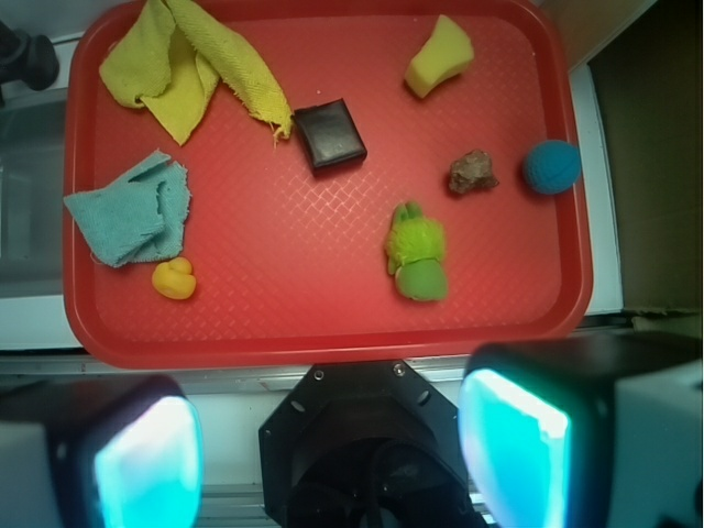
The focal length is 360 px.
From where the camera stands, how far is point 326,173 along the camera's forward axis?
289 millimetres

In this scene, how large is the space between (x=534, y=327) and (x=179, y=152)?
316 millimetres

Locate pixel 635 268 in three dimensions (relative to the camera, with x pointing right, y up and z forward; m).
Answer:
(0.252, 0.000, 0.286)

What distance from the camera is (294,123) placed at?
0.288 meters

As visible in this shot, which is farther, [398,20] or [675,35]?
[398,20]

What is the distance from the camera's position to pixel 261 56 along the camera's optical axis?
0.293 m

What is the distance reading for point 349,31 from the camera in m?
0.297

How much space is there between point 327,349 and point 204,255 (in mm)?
120

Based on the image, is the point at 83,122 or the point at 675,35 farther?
the point at 83,122

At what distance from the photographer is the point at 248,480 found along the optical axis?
278 millimetres

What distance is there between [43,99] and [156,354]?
243 millimetres

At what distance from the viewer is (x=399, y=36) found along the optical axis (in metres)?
0.298

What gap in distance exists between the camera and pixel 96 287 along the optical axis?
27.9 centimetres

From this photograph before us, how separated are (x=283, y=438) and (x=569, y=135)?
1.071 ft

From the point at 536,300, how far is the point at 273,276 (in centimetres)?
21.3

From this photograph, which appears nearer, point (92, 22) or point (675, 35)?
point (675, 35)

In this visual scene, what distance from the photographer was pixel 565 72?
0.931 ft

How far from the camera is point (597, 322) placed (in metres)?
0.296

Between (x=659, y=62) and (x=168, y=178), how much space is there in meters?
0.383

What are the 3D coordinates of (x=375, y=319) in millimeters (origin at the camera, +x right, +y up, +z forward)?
(32, -39, 285)

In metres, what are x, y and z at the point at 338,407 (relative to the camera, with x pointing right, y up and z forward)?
(0.003, -0.096, 0.250)
